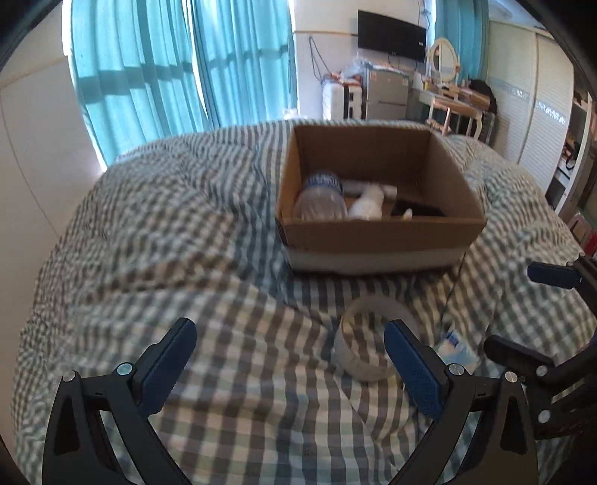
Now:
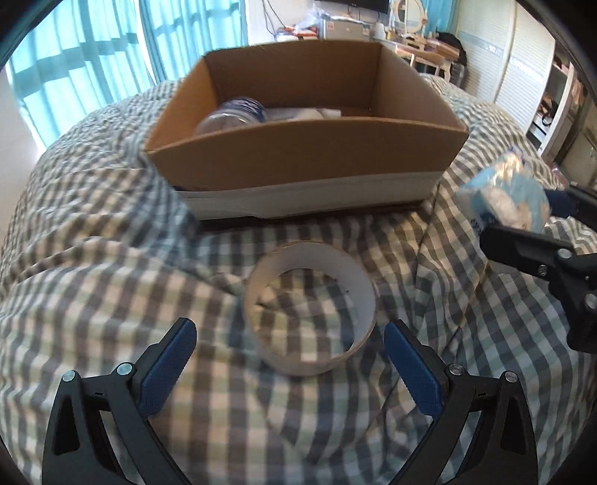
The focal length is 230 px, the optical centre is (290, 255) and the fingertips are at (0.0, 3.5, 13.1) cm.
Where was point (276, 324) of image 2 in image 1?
[352, 348]
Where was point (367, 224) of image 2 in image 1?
[412, 282]
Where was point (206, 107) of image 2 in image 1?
[298, 177]
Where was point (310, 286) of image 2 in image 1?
[372, 324]
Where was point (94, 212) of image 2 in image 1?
[207, 248]
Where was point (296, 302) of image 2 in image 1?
[364, 334]
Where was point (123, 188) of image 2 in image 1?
[223, 231]
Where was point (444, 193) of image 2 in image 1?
[468, 259]
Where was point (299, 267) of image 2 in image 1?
[367, 311]
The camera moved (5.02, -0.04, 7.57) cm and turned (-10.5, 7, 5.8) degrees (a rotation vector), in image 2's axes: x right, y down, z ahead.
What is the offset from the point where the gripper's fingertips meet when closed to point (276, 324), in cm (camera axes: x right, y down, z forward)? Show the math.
Same point in image 1: (352, 348)
Lens distortion: too large to triangulate
Depth ≈ 14.9 cm
Right of the camera = (x − centre x) × depth ÷ focal length = (276 − 290) × 14.9 ÷ 230 = -0.9 cm
Down from the camera = (y − centre y) × depth ÷ focal length = (324 − 255) × 14.9 ÷ 230 = 4.5 cm
From the fingertips = (right, down, depth) − fingertips = (-0.9, 4.5, 14.9) − (0.0, 3.5, 13.1) = (-0.9, 1.0, 1.8) cm
Would the fingertips close on that exact spot? maybe
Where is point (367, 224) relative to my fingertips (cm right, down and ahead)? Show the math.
Same point in image 1: (412, 282)
Lens distortion: too large to triangulate
Depth ≈ 19.7 cm
Right of the camera ≈ 6.9 cm
Down from the camera ≈ -2.8 cm
From the fingertips = (right, down, depth) − fingertips = (6.9, -2.8, 19.7) − (0.0, 3.5, 13.1) = (6.9, -6.3, 6.6) cm
Would the fingertips close on that exact spot? no
